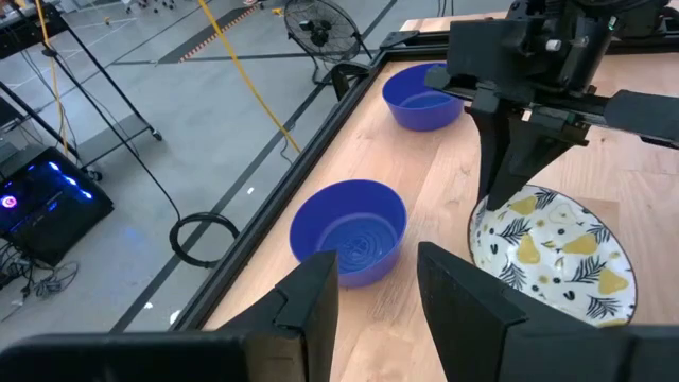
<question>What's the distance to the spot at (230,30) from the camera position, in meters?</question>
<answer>4.316 meters</answer>
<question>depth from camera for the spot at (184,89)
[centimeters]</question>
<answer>334.0 centimeters</answer>
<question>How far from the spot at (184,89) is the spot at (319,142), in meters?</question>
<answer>3.347 meters</answer>
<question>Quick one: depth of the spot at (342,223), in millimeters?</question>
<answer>404 millimeters</answer>
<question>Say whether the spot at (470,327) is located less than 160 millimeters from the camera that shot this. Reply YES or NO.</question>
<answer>YES</answer>
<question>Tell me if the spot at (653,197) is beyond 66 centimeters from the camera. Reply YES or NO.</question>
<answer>NO</answer>
